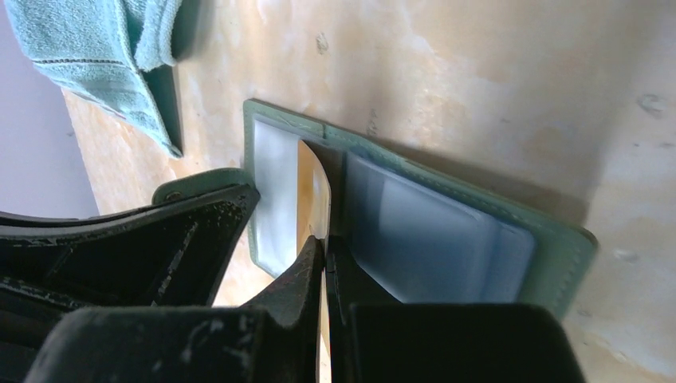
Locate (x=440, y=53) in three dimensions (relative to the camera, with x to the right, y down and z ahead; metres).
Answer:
(0.031, -0.043, 0.105)

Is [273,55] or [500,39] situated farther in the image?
[273,55]

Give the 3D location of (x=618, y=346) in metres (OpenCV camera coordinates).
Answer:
(0.079, 0.043, 0.096)

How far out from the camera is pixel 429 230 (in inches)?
4.88

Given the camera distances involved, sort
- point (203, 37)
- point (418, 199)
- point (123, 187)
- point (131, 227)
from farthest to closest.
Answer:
point (123, 187) > point (203, 37) > point (131, 227) > point (418, 199)

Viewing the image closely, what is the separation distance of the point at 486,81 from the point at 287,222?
0.122 m

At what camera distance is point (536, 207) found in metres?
0.100

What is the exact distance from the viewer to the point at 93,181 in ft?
1.583

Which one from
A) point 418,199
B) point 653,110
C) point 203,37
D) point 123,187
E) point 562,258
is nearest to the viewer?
point 653,110

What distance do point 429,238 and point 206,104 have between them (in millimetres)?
156

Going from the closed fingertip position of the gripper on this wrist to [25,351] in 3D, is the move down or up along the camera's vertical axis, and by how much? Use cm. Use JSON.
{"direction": "down", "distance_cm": 3.2}

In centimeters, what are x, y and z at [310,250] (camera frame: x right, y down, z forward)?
(-1.0, 2.0, 12.1)

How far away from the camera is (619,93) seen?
0.262 feet

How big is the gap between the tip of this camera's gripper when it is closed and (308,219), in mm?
20

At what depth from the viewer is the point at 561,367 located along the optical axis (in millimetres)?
30

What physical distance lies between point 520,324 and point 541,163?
0.077m

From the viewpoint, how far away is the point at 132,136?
314 mm

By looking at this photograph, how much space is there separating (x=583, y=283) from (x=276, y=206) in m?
0.140

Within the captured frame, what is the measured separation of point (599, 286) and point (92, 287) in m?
0.176

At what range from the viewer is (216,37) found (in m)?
0.181

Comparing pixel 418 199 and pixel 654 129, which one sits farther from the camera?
pixel 418 199

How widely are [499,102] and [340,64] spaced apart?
0.061m

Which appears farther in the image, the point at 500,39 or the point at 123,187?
the point at 123,187

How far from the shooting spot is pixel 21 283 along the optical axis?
0.116 m

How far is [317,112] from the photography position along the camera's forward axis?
147mm

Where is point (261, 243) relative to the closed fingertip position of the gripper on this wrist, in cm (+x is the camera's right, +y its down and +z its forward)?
(-4.4, 1.0, 6.5)

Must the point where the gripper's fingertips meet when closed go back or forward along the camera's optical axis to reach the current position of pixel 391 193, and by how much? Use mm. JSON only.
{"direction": "back", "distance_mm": 18}
